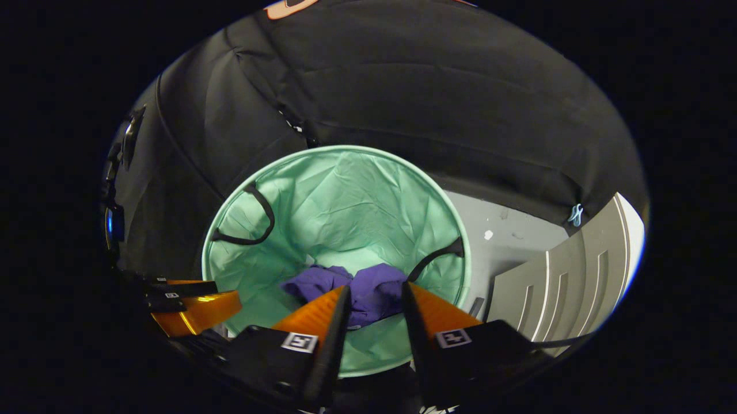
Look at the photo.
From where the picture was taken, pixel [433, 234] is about 27 cm away.
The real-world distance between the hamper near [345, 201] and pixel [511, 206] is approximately 87 cm.
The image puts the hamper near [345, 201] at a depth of 38 cm.
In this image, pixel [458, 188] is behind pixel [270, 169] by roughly 56 cm.
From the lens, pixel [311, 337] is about 6 cm away.
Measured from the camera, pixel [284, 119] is 65 cm away.
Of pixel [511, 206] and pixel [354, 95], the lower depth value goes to pixel [354, 95].
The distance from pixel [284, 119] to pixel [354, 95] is 33 cm.
